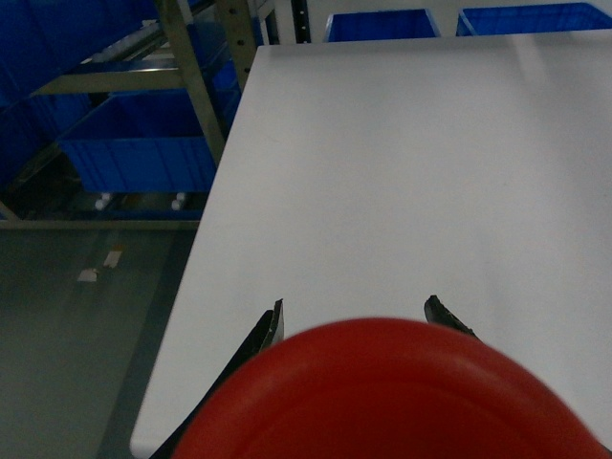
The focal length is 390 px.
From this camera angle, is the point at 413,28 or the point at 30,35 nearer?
the point at 30,35

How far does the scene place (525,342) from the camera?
0.26 m

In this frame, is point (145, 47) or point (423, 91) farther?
point (145, 47)

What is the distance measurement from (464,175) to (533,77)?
0.19 meters

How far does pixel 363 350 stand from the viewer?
0.07 meters

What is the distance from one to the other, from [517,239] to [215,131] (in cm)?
61.7

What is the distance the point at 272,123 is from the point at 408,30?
3.849ft

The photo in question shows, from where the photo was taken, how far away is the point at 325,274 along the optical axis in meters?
0.30

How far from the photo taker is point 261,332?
0.08 m

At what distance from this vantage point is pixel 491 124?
0.40 meters

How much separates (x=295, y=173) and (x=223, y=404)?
0.33 metres

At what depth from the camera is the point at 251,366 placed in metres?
0.07

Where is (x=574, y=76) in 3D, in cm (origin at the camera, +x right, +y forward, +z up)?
(29.4, 43.8, 18.4)

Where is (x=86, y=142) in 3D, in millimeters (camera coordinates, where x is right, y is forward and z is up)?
(-597, 1002, 249)

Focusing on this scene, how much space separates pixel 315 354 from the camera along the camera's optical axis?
2.91 inches

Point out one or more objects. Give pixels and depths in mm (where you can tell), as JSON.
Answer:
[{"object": "red mushroom-capped push-button", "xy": [392, 396], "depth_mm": 68}, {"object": "deep blue plastic bins", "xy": [144, 143]}]

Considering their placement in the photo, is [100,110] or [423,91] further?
[100,110]

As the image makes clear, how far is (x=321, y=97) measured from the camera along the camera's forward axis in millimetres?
454
